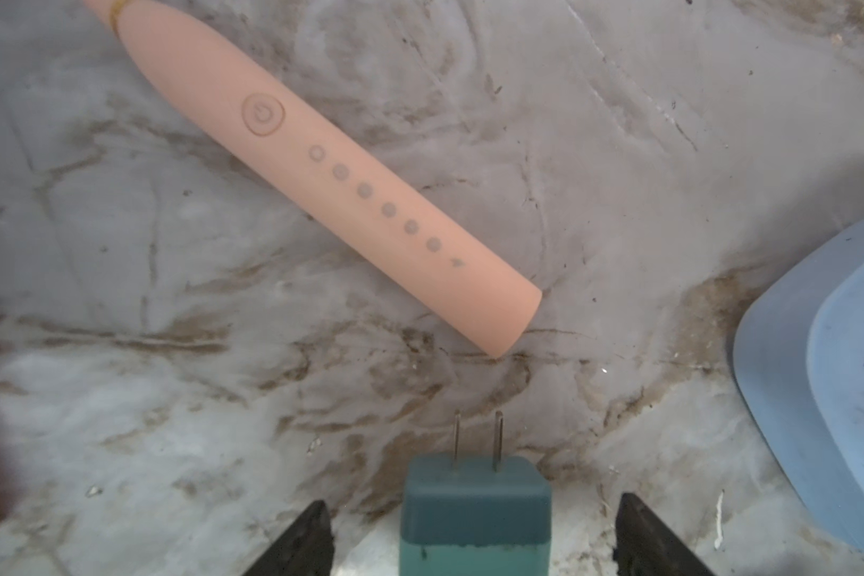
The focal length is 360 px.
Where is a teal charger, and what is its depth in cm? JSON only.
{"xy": [476, 524], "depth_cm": 9.5}
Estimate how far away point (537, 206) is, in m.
0.125
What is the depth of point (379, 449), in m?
0.116
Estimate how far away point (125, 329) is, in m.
0.109
